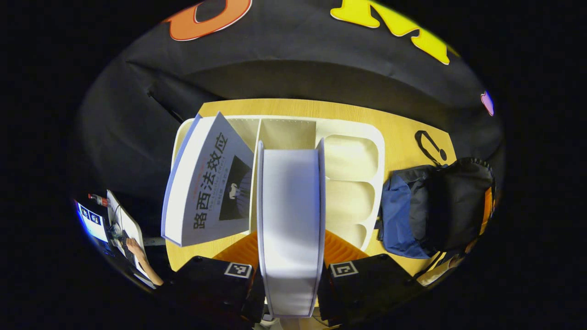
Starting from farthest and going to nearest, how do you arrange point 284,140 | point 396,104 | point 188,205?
1. point 396,104
2. point 284,140
3. point 188,205

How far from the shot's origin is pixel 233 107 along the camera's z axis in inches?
16.79

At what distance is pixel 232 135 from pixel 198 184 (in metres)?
0.083

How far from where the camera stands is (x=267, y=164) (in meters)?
0.094

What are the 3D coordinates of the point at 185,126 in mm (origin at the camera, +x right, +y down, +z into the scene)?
(-197, -85, 204)

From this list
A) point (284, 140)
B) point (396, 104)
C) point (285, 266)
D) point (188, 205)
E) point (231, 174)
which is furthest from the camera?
point (396, 104)

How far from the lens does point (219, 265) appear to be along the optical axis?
5.9 centimetres

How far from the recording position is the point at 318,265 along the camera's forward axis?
74 millimetres

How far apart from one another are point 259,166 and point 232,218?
0.147m

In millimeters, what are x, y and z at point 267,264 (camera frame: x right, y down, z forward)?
(-17, 74, 75)

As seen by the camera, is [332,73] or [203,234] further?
[332,73]

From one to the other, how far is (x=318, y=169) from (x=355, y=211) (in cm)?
13.7

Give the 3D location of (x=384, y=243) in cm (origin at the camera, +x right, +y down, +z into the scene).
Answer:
(23.5, 22.1, 26.3)

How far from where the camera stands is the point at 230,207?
7.30 inches

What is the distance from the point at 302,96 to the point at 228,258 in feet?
1.547

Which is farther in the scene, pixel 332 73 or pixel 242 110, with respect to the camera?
pixel 242 110

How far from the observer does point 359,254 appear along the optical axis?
79 mm

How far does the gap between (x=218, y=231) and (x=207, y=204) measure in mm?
54

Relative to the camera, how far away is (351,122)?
0.179 meters

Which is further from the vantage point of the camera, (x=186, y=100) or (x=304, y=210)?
(x=186, y=100)

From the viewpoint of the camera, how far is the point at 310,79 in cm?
33.5

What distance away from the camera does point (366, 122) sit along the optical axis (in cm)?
39.9

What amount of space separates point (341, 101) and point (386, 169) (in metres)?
0.279
